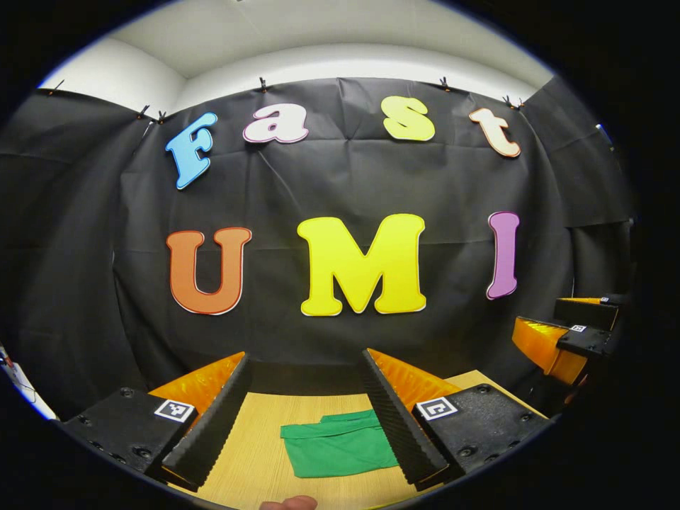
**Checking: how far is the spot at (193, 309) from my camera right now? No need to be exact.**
approximately 0.59m

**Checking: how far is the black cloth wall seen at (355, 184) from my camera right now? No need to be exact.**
approximately 0.62m

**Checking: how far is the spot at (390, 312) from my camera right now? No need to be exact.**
approximately 0.61m

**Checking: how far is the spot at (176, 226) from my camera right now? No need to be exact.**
approximately 0.60m

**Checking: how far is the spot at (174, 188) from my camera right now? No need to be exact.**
approximately 0.61m

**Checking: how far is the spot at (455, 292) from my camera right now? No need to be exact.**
approximately 0.62m

